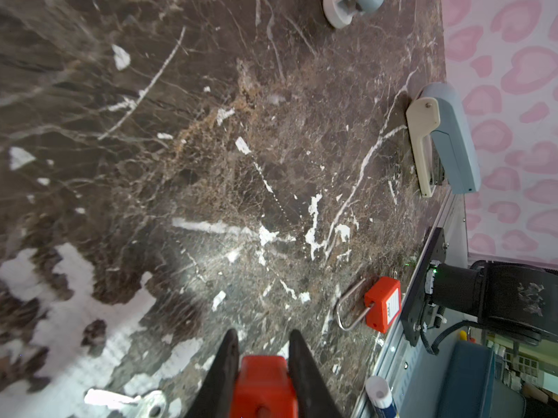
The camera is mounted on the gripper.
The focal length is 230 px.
nearer the camera? the spot at pixel column 60, row 100 or the spot at pixel column 377, row 389
Options: the spot at pixel column 60, row 100 | the spot at pixel column 377, row 389
the spot at pixel column 60, row 100
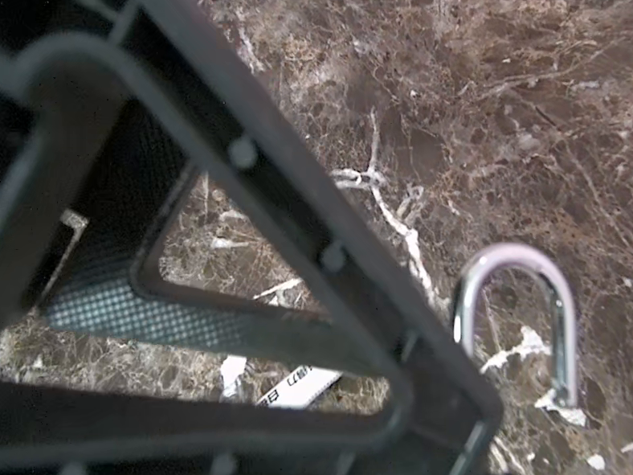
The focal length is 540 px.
nearer the camera? the spot at pixel column 544, row 195 or the spot at pixel column 378, row 28
Options: the spot at pixel column 378, row 28 | the spot at pixel column 544, row 195
the spot at pixel column 544, row 195
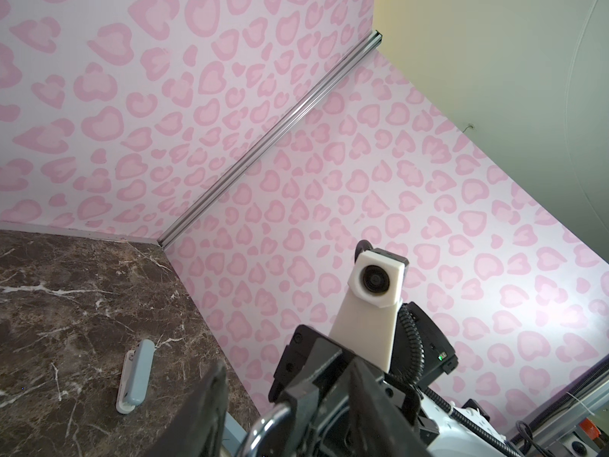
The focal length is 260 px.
nearer the camera? the spot at pixel column 394, row 293 or the spot at pixel column 505, row 218
Options: the spot at pixel column 394, row 293 | the spot at pixel column 505, row 218
the spot at pixel column 394, row 293
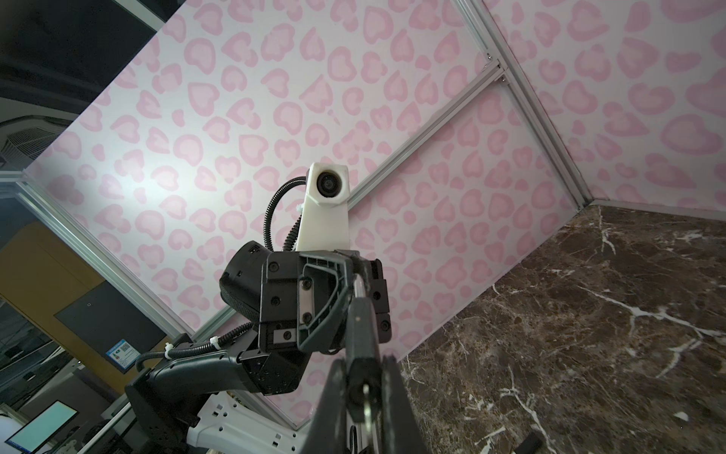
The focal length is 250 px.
nearer the camera? the spot at pixel column 317, row 350 or the spot at pixel column 192, row 379
Options: the spot at pixel column 192, row 379 | the spot at pixel column 317, row 350
the spot at pixel column 317, row 350
